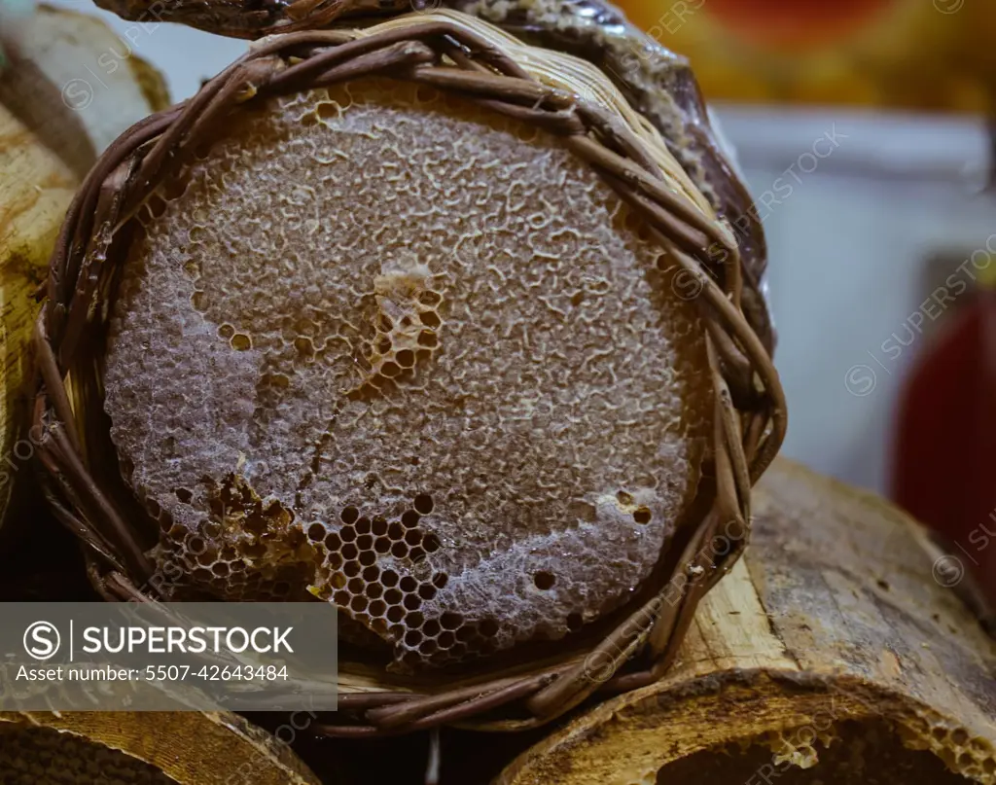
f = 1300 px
[request] How far is the woven wicker rim seen at column 494, row 89 from me, looking through this camera? [inches] No need to be exact.
[reply] 12
[request] dist point column 466, row 451 to the woven wicker rim seen at column 494, row 89? [inches] No need to be exact.
[reply] 4
[request] how far away is point column 466, row 451 from the camera in this shot
[inches] No need to be exact.
[reply] 13
[request] Judging from the image, how far is point column 644, row 579 from point column 560, row 425? [inches] No need to be exact.
[reply] 2
[request] Range to point column 560, row 425? [inches] No need to be exact.
[reply] 13
[request] Guess how far point column 644, row 579 is from the lens. [inches] No need to be exact.
[reply] 13
[request] Need depth of point column 234, row 110 from the camera. [inches] No need to be exact.
[reply] 13
